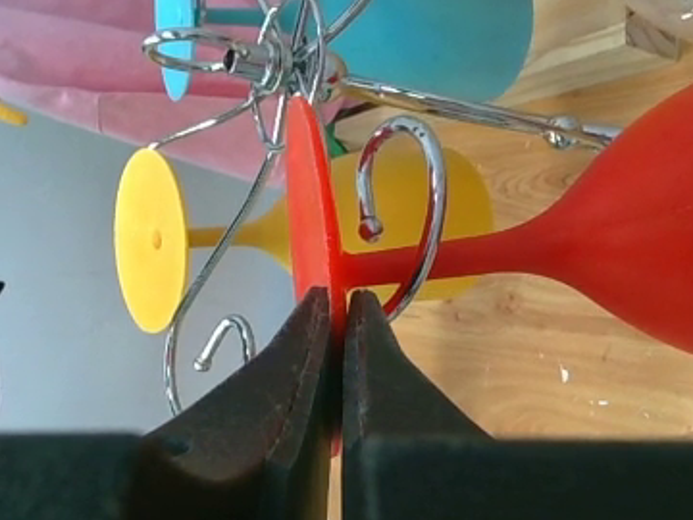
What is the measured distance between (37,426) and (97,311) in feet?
0.491

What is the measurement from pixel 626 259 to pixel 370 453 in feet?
0.354

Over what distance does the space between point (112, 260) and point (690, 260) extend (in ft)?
2.922

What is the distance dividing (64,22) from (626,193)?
0.642m

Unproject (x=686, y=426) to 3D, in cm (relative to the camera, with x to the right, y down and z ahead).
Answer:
(21.3, 10.4, 46.7)

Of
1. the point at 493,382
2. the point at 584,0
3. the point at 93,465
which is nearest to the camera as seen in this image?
the point at 93,465

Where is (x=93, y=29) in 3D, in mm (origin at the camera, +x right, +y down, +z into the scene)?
(-227, -207, 668)

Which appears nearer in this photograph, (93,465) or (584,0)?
(93,465)

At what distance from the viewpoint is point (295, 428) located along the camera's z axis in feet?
0.269

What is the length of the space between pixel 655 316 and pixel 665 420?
15.50 inches

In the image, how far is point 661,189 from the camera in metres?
0.127

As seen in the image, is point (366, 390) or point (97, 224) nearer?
point (366, 390)

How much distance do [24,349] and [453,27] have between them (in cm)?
73.8

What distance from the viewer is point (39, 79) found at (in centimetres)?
62.3

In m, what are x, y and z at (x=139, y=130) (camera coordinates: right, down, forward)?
(-0.181, -0.114, 0.657)

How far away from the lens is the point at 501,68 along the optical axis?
361 millimetres

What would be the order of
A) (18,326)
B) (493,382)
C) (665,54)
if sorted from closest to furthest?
(665,54)
(493,382)
(18,326)

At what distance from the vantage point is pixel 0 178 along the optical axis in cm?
87.8

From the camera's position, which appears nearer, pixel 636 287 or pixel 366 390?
pixel 366 390

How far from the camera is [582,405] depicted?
0.550m

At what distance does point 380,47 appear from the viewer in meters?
0.333

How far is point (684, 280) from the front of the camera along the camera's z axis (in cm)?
12.6

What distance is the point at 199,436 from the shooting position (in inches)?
3.13
